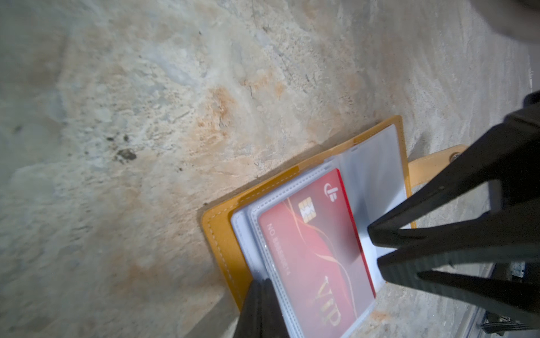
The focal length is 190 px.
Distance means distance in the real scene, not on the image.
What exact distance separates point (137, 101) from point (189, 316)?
8.9 cm

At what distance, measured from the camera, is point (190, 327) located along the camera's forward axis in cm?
8.1

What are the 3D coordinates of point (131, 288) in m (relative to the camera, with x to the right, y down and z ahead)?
(-0.056, 0.045, 0.070)

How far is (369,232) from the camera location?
117mm

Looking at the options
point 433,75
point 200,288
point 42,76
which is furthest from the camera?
point 433,75

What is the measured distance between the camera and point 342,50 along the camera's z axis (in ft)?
0.44

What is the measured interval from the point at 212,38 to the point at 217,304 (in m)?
0.12

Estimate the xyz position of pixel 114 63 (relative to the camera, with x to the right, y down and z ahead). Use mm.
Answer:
(-59, -37, 71)

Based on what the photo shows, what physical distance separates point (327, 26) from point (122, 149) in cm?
13.2

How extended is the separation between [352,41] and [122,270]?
178mm

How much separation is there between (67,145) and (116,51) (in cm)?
3.7

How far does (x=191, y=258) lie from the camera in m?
0.08

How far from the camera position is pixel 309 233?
9.9cm

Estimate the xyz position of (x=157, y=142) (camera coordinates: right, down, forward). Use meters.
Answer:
(-0.047, -0.010, 0.077)

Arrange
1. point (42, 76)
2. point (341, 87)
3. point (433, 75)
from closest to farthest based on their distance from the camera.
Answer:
1. point (42, 76)
2. point (341, 87)
3. point (433, 75)

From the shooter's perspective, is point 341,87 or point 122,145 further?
point 341,87

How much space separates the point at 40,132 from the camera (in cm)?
6.0

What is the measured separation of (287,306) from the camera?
0.300ft

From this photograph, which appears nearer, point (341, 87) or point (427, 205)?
point (427, 205)

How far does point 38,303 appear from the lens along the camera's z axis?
0.187 ft

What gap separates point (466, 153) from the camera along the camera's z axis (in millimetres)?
99

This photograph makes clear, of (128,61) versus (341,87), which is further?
(341,87)

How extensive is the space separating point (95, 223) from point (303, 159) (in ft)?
0.33
